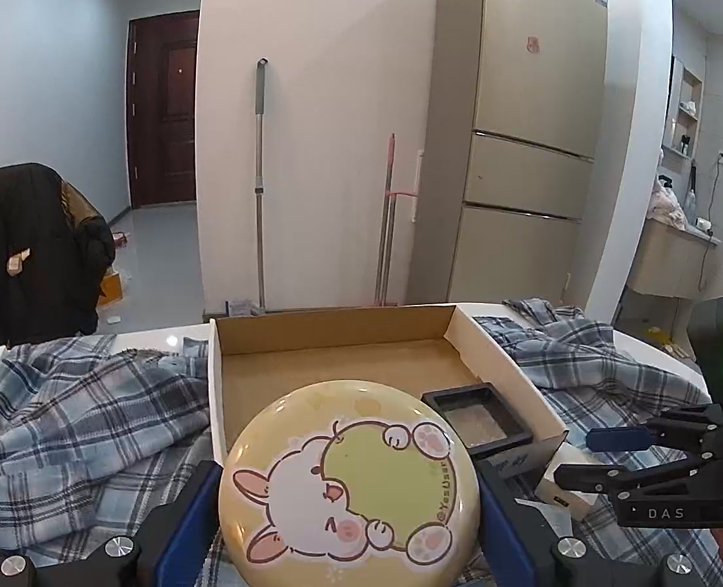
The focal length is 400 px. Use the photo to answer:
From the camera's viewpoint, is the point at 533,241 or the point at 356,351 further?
the point at 533,241

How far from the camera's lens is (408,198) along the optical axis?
1.725m

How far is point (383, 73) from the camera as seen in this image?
1.479 meters

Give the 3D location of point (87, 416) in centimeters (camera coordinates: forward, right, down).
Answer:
(23.4, -20.1, 8.2)

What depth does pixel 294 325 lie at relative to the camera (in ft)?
1.149

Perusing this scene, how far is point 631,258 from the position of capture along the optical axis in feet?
5.243

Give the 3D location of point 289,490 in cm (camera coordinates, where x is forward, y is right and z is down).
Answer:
(8.6, -1.7, 4.6)

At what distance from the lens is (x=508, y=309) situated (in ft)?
1.726

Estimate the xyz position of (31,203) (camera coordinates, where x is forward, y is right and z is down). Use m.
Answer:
(0.955, -1.048, -0.349)

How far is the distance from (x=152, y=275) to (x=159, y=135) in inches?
84.74

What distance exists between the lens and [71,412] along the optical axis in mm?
235

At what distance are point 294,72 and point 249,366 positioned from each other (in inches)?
57.21

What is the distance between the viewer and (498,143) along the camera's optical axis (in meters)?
1.202

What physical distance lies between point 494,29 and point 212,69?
3.385ft

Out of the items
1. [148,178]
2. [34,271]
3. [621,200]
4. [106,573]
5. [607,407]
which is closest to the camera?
[106,573]

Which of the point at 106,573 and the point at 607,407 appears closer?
the point at 106,573

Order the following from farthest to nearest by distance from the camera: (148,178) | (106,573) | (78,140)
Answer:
(148,178) → (78,140) → (106,573)

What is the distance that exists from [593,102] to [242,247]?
4.987 feet

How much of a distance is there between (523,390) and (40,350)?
470 millimetres

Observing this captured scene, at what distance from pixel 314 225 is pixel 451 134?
2.264ft

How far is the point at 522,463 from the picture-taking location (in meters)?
0.245

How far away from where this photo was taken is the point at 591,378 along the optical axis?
0.347 metres

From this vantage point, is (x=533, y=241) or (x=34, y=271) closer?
(x=34, y=271)
